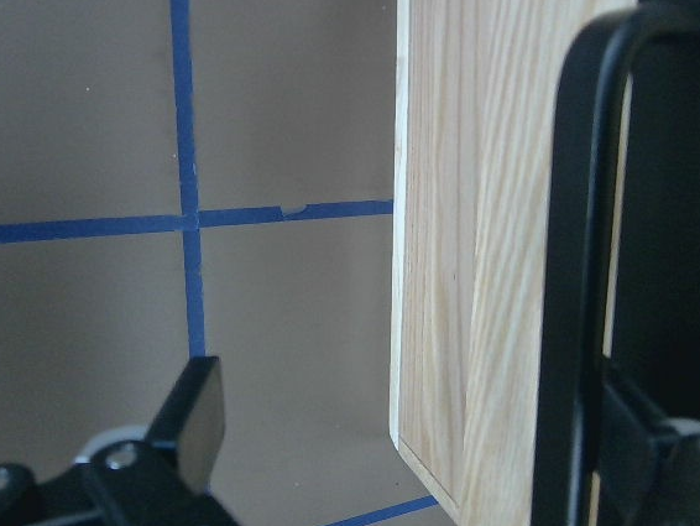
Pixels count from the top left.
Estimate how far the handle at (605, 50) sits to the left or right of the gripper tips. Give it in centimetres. 4.1 centimetres to the right
